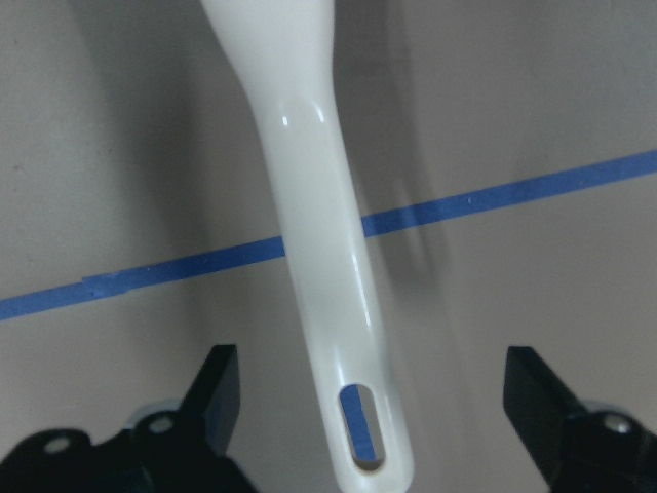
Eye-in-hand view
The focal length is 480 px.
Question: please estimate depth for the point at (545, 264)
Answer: 21.8 centimetres

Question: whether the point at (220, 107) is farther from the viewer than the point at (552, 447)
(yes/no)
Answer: yes

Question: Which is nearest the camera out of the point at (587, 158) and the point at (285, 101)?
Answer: the point at (285, 101)

